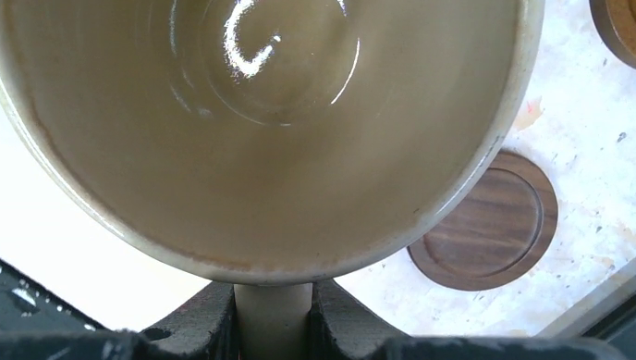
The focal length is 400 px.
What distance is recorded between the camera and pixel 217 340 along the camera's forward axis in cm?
6.6

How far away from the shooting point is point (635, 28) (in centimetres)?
21.6

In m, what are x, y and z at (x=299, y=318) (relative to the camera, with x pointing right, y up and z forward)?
(-0.004, -0.028, 0.080)

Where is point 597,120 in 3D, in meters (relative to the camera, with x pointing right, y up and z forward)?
(0.158, 0.033, 0.238)

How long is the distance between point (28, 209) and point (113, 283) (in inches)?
2.78

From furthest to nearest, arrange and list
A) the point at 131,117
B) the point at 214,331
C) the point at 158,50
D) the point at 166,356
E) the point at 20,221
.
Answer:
the point at 20,221
the point at 158,50
the point at 131,117
the point at 214,331
the point at 166,356

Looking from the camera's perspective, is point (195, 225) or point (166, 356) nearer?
point (166, 356)

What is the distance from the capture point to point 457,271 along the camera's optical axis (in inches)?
9.95

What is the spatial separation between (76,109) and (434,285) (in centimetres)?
23.6

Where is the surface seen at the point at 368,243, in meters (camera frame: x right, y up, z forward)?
(0.009, -0.011, 0.070)

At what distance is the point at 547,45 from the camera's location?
227mm

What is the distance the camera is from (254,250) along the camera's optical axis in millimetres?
76

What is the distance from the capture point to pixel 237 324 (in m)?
0.076

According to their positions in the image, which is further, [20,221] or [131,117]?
[20,221]

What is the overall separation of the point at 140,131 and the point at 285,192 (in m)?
0.037

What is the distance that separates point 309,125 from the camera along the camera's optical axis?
0.122 m

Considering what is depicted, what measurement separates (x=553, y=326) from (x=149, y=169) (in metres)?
0.286

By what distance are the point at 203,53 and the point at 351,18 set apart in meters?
0.047

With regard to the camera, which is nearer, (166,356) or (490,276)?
(166,356)

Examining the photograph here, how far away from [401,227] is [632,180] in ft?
0.812

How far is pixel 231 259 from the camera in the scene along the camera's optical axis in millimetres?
73

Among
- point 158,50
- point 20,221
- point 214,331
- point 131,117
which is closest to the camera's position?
point 214,331

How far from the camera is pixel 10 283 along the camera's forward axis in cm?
24.9
